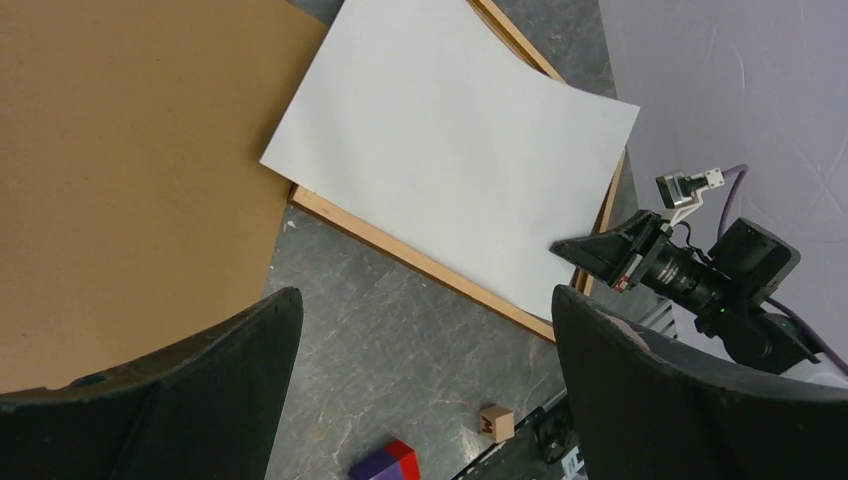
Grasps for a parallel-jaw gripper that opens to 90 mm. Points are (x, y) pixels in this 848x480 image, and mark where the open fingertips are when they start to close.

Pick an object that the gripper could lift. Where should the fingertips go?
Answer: [[488, 398], [490, 444]]

